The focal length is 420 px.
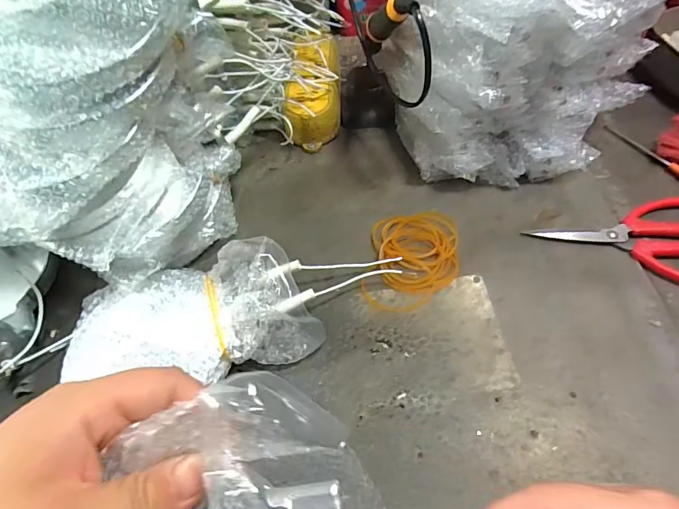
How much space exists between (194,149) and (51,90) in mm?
109

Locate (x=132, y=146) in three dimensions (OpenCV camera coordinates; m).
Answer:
(-0.128, -0.067, 0.268)

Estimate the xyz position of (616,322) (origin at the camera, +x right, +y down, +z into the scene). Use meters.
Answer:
(0.199, 0.049, 0.293)

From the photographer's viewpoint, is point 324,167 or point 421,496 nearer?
point 421,496

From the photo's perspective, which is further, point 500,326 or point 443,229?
point 443,229

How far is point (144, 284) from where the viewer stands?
326 millimetres

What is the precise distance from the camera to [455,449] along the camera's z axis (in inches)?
9.97

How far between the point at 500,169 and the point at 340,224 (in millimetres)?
154

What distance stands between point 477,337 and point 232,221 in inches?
8.82

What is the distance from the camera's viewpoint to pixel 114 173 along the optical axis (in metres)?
0.264

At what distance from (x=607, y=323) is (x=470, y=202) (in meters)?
0.147

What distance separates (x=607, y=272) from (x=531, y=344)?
3.66 inches

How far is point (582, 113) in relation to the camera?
34.6 cm

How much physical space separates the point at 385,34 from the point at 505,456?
0.360m

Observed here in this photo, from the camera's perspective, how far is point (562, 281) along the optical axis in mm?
318

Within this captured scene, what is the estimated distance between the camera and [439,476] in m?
0.249

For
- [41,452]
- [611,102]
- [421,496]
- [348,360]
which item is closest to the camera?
[41,452]

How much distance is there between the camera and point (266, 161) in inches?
17.19

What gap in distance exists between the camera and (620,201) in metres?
0.362

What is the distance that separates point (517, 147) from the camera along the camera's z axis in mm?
364

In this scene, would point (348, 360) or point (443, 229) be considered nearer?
point (348, 360)

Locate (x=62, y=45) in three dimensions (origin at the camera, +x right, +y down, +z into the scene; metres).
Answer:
(-0.153, -0.117, 0.240)

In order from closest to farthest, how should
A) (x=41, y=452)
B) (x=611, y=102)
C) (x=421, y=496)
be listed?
(x=41, y=452) → (x=421, y=496) → (x=611, y=102)
